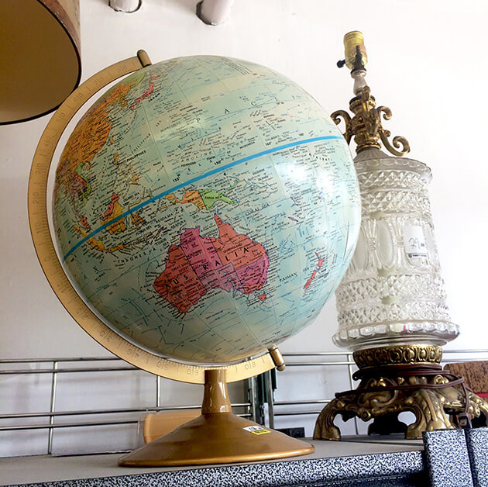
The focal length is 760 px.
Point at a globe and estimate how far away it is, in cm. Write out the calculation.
Position in the image: (206, 209)
Opposite edges: (192, 58), (220, 363)
Span in pixels = √((220 - 192)² + (363 - 58)²) = 306 px
Actual span ≈ 28.6 cm
Distance from the camera = focal length · actual span / span in pixels = 760 · 28.6 / 306 = 71.0 cm
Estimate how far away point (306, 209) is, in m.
0.71
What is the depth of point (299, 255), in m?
0.71
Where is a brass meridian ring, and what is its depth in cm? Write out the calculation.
Position in the image: (57, 269)
Opposite edges: (50, 120), (162, 376)
Span in pixels = √((162 - 50)² + (376 - 120)²) = 279 px
Actual span ≈ 29.5 cm
Distance from the camera = focal length · actual span / span in pixels = 760 · 29.5 / 279 = 80.4 cm
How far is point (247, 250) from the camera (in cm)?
69.2
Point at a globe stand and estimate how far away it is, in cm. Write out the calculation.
Position in the image: (217, 407)
Opposite edges: (46, 128), (229, 460)
Span in pixels = √((229 - 46)² + (460 - 128)²) = 379 px
Actual span ≈ 39.1 cm
Distance from the camera = focal length · actual span / span in pixels = 760 · 39.1 / 379 = 78.4 cm
